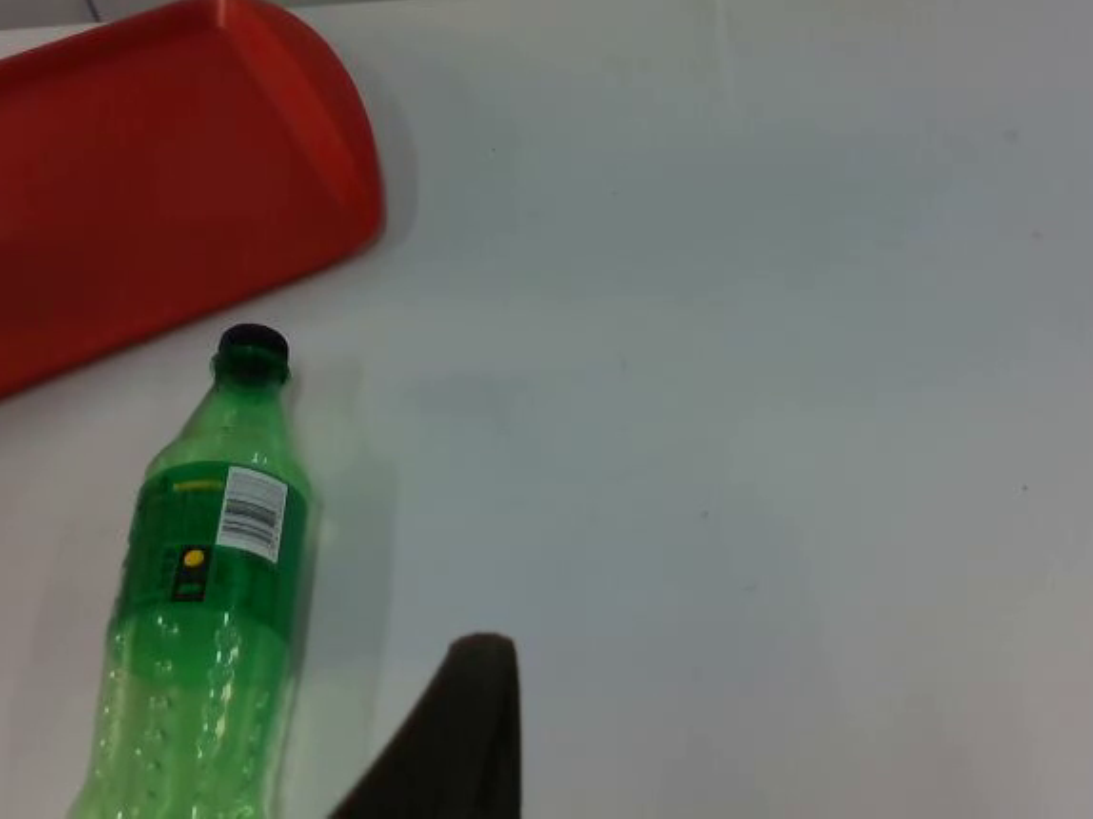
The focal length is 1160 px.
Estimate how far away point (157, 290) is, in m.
0.564
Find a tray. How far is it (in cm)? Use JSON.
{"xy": [166, 162], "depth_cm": 62.6}
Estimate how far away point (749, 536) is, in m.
0.454
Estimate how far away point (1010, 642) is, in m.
0.419
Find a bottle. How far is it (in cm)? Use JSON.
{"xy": [197, 680], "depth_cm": 37.8}
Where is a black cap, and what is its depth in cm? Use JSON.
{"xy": [252, 353], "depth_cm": 47.8}
